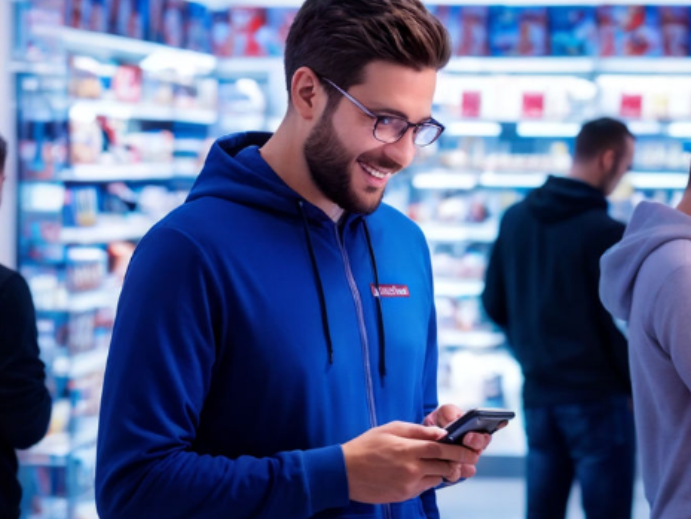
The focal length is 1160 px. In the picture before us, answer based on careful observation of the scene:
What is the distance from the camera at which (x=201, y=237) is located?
1720 mm

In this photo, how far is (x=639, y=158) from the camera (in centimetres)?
733

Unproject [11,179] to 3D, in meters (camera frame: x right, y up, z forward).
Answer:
(-1.24, 0.30, 4.31)

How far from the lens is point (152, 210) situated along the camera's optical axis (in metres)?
6.24

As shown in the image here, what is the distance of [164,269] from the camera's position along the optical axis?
5.48 ft

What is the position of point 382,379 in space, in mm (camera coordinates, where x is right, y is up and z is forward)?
(60, -194, 1861)

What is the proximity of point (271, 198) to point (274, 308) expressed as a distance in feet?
0.66

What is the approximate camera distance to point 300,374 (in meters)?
1.72

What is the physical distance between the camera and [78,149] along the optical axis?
5150 millimetres

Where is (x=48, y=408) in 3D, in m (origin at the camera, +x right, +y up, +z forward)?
(-0.76, -0.38, 2.97)

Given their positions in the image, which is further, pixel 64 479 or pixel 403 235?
pixel 64 479

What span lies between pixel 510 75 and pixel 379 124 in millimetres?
5966

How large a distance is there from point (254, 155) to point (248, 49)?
19.1 feet

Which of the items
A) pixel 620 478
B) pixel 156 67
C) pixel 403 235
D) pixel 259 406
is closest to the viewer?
pixel 259 406

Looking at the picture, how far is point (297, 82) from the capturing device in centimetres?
181

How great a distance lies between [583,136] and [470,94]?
3072mm

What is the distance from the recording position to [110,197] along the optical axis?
5728 mm

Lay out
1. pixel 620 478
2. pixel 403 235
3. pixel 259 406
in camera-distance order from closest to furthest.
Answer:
pixel 259 406 < pixel 403 235 < pixel 620 478

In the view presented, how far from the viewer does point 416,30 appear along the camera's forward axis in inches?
68.9

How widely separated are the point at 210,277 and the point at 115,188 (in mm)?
4216

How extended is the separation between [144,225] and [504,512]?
2649mm

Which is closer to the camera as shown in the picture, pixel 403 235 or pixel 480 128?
pixel 403 235
